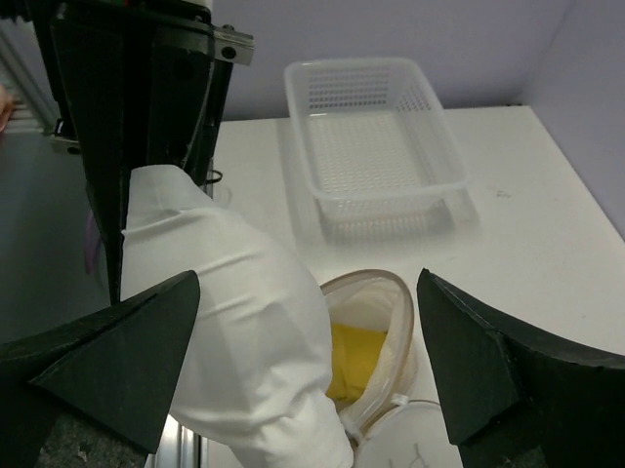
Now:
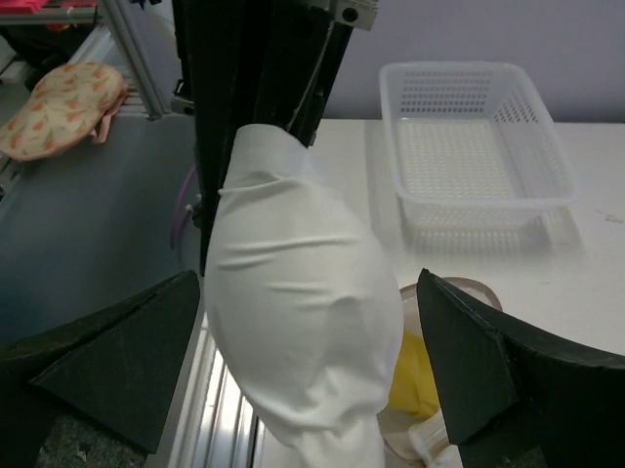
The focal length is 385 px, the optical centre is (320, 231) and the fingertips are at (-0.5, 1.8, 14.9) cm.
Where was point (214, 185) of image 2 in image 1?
[115, 225]
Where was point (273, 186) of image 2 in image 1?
[177, 220]
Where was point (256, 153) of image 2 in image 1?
[154, 193]
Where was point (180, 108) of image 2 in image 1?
[63, 148]
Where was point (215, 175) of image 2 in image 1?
[115, 216]
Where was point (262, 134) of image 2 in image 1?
[157, 174]
